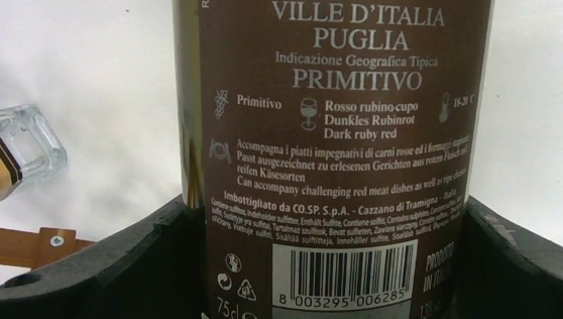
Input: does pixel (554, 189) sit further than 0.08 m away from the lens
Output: Yes
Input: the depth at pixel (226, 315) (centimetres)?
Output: Approximately 9.6 cm.
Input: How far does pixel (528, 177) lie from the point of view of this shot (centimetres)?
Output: 20.3 cm.
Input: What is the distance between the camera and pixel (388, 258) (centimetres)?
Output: Pixel (388, 258) sits about 8.4 cm away.
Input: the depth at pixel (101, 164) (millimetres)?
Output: Maybe 377 mm.
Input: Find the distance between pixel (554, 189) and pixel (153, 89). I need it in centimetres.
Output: Straight line: 25.8 cm.
